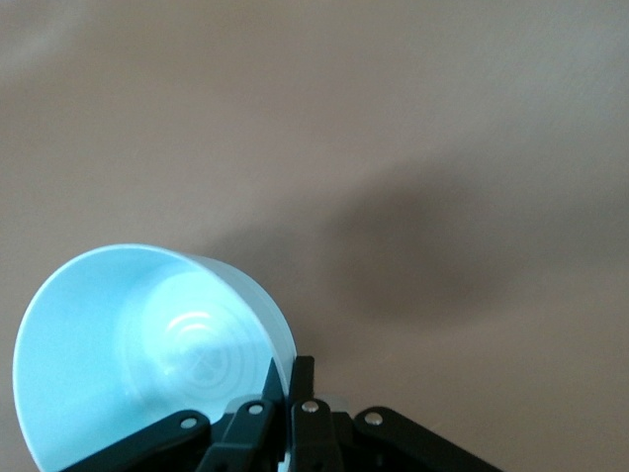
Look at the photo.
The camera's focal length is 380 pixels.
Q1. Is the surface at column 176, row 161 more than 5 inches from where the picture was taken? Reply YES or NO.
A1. YES

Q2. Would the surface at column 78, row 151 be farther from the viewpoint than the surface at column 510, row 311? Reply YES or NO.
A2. YES

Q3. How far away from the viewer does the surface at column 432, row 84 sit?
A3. 9.7 inches

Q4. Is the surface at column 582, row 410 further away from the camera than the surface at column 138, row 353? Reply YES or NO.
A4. YES

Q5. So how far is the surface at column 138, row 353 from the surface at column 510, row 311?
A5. 9.1 inches

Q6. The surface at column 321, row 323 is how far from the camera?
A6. 11.7 inches

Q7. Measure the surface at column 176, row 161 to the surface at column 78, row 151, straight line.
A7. 3.7 inches

